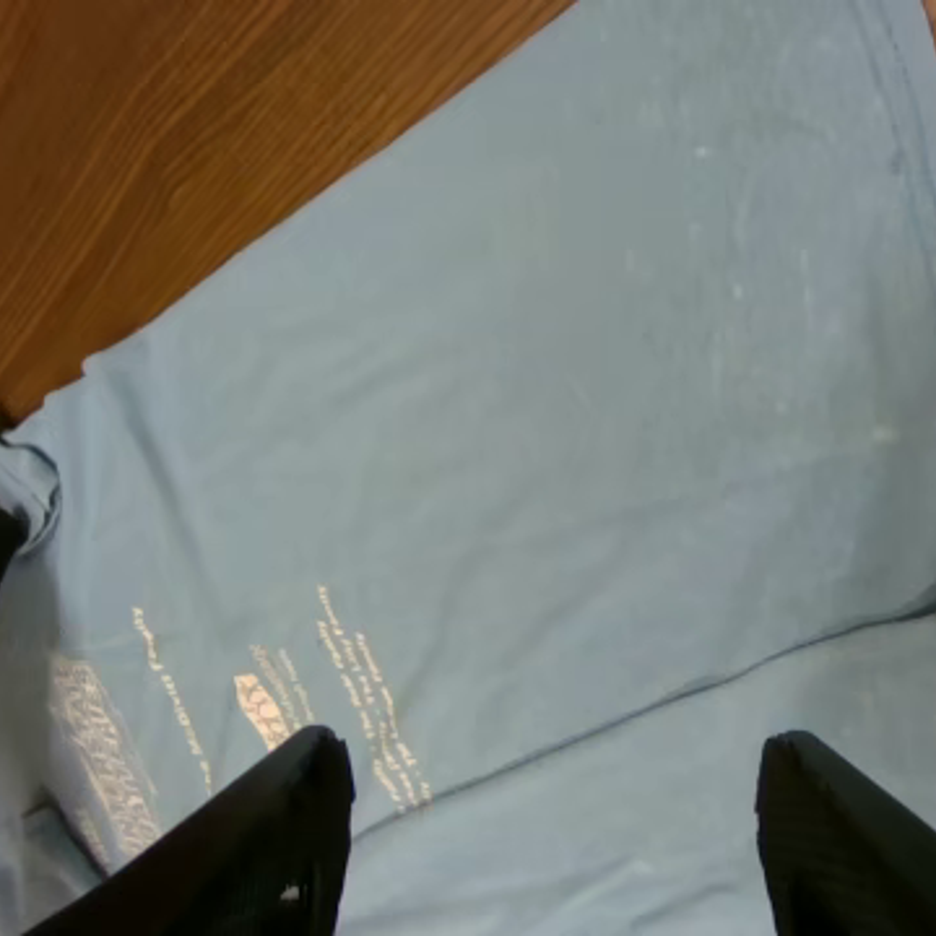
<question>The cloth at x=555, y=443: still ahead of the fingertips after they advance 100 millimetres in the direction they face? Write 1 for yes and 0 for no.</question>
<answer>1</answer>
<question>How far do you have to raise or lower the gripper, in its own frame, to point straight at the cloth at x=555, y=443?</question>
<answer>down: 39 millimetres</answer>
